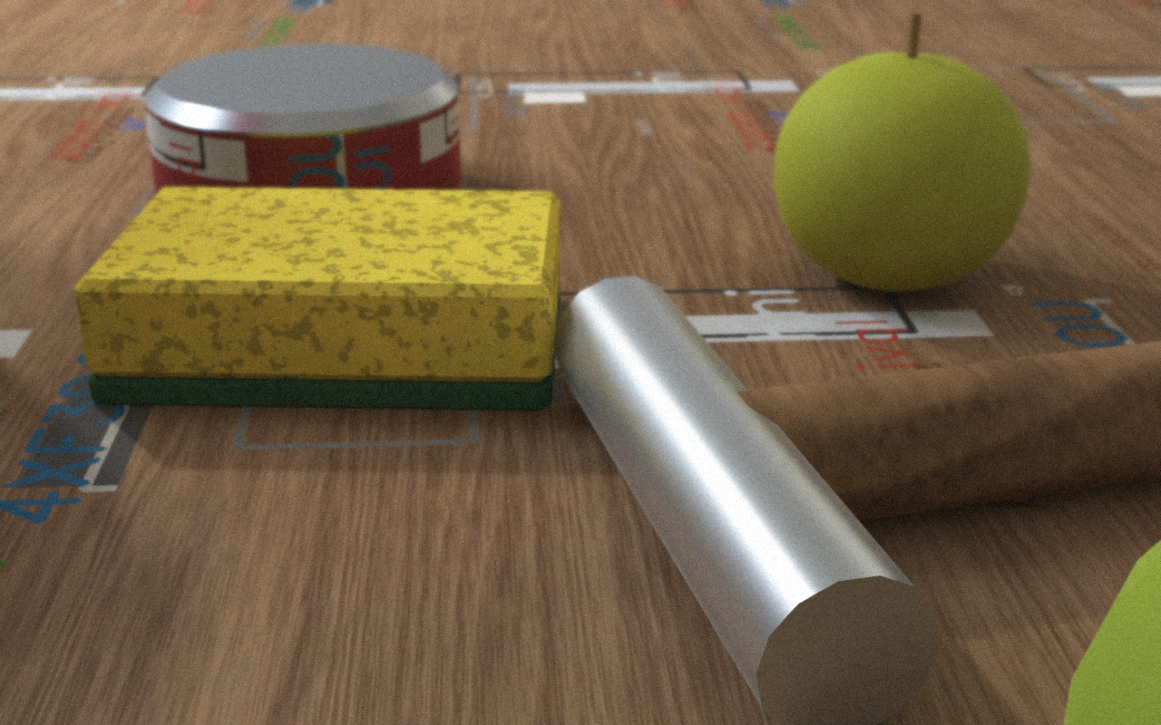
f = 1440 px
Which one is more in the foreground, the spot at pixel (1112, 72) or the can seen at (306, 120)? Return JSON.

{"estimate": "can seen at (306, 120)"}

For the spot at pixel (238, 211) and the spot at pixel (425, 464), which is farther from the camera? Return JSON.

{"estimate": "spot at pixel (238, 211)"}

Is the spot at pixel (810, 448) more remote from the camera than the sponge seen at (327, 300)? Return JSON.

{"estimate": false}

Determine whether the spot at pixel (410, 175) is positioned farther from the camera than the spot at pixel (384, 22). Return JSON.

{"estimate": false}

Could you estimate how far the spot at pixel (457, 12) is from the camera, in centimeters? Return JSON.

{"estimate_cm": 64.3}

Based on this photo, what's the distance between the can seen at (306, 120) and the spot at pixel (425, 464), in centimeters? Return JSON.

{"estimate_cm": 12.7}

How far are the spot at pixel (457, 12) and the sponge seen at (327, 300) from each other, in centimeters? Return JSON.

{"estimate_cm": 39.0}

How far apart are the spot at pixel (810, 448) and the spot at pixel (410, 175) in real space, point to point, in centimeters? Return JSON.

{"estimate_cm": 17.7}

